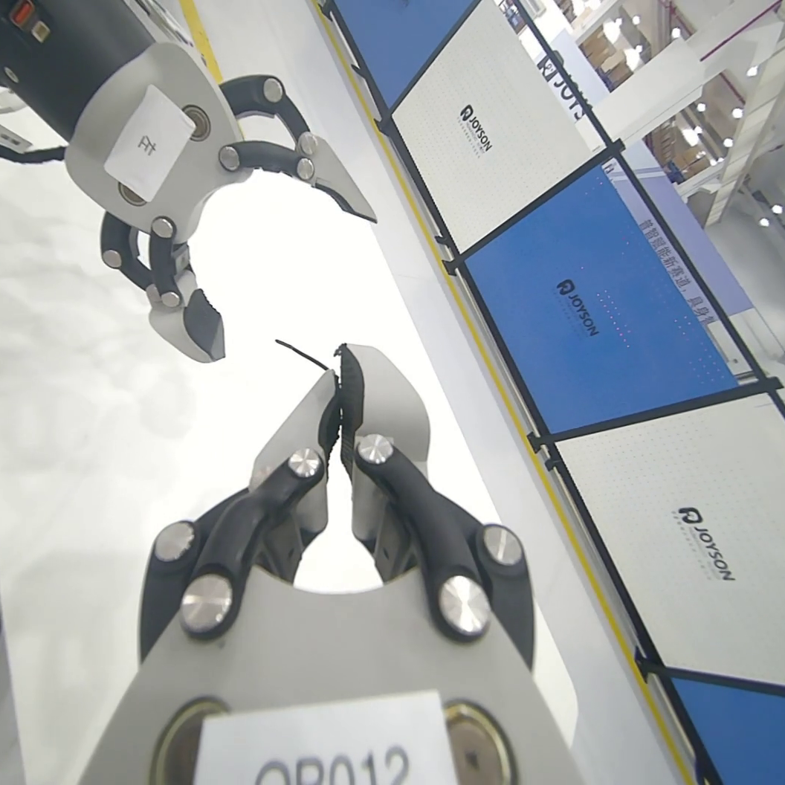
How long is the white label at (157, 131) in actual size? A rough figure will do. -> 4 centimetres.
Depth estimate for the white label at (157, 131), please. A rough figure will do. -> 13 centimetres.
